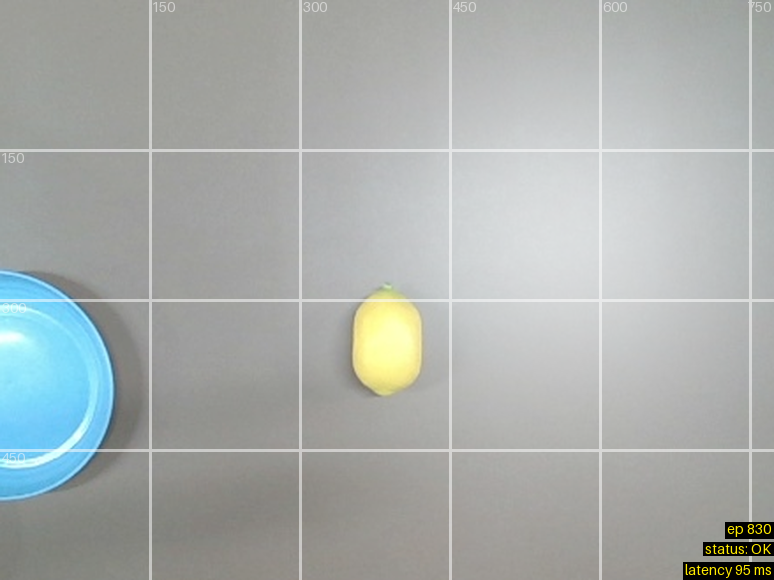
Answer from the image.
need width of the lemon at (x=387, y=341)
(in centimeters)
5.9cm
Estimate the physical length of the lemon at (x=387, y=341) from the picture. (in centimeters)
9.3cm
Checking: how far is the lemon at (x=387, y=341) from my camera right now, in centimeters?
55.1cm
